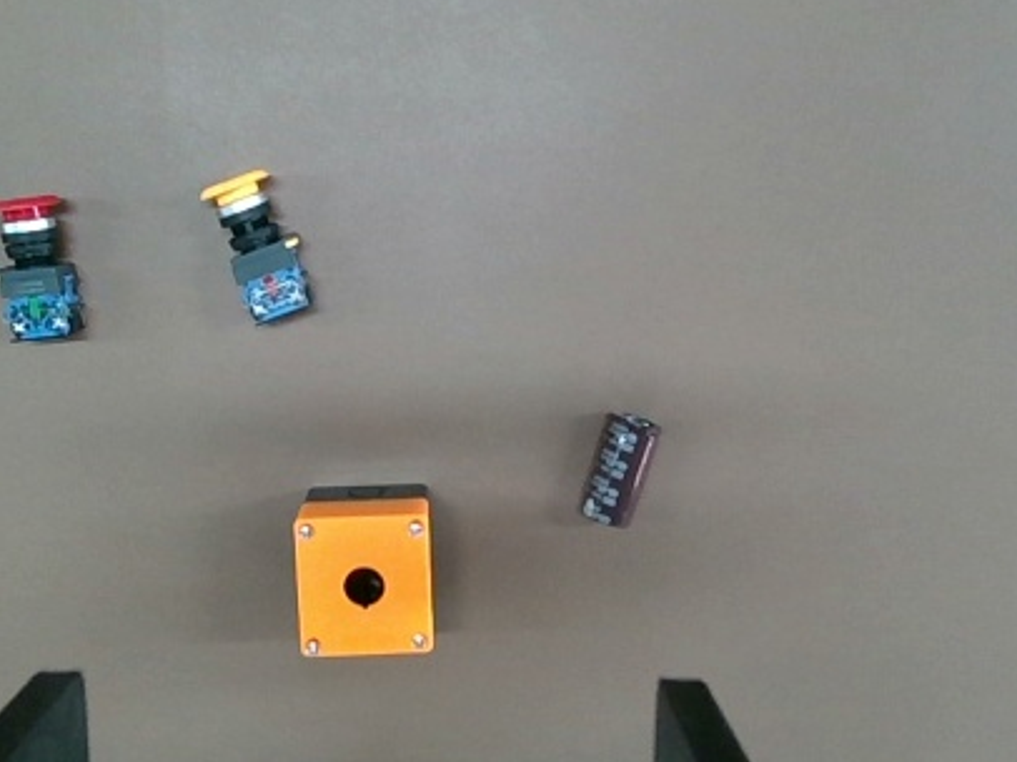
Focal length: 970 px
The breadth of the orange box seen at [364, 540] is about 7.2 cm.
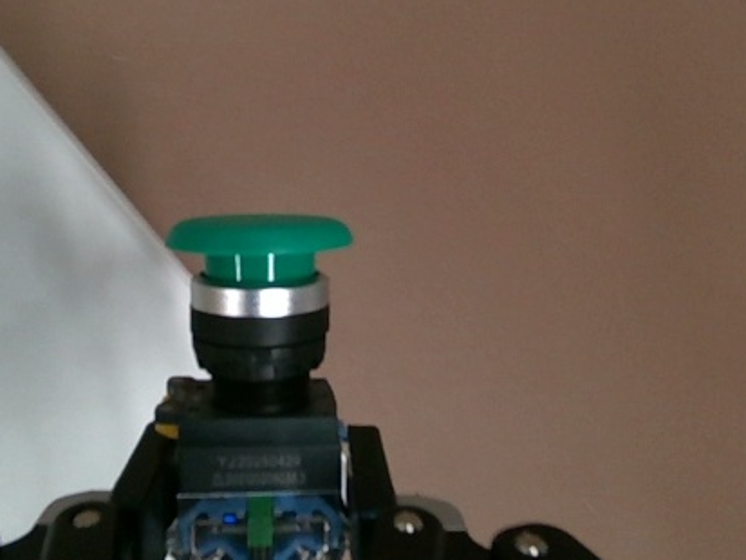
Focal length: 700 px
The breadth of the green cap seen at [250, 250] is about 1.4 cm.
